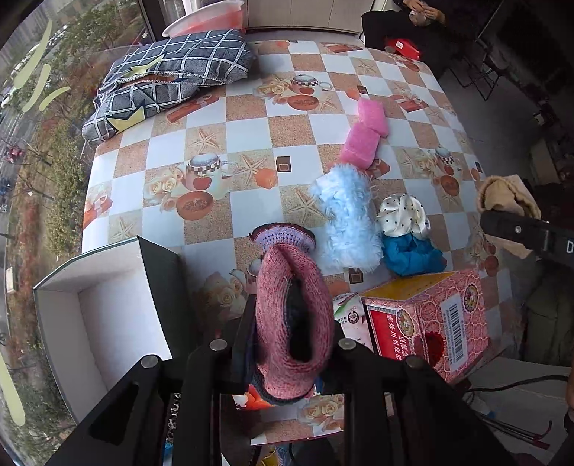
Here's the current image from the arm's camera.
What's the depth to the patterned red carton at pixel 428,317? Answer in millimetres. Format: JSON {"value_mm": 128}
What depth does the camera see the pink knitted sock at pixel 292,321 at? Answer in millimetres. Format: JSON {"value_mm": 80}
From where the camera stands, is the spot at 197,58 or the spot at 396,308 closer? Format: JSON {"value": "spot at 396,308"}
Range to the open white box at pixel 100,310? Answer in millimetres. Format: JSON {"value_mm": 235}
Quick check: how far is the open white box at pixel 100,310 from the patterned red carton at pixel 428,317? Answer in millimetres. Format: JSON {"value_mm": 386}
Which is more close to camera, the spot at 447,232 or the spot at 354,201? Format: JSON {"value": "spot at 354,201"}
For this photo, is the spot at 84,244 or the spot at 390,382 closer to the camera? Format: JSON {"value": "spot at 390,382"}
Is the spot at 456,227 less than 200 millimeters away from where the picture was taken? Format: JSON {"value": false}
